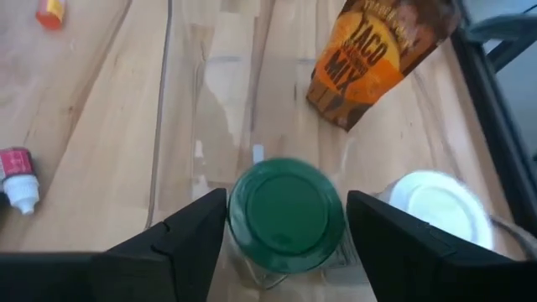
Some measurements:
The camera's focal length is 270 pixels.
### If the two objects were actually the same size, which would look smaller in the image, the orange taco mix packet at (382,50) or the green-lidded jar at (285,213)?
the orange taco mix packet

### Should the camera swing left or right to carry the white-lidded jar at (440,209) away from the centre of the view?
left

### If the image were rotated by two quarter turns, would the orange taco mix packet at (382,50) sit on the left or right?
left

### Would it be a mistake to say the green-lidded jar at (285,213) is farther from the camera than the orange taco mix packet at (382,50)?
yes

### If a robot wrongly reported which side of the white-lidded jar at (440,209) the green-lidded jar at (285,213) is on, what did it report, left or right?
right

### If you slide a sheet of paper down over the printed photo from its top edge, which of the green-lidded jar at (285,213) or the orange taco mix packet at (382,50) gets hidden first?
the orange taco mix packet

